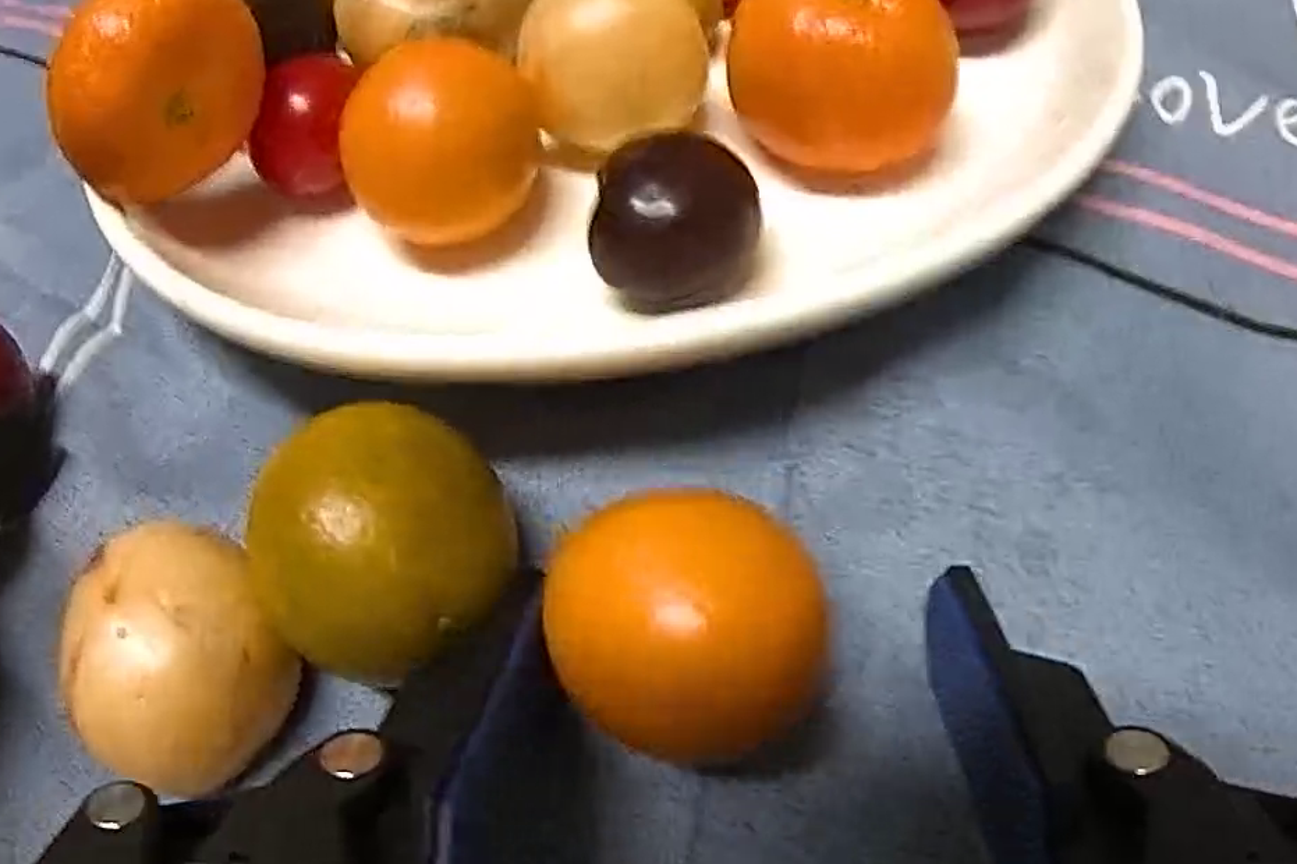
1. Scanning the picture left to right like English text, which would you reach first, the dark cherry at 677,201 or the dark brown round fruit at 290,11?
the dark brown round fruit
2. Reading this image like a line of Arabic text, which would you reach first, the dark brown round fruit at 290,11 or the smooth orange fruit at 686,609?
the smooth orange fruit
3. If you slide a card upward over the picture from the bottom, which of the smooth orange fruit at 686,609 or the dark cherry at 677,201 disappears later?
the dark cherry
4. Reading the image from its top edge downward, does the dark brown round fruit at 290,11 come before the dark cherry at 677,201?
yes
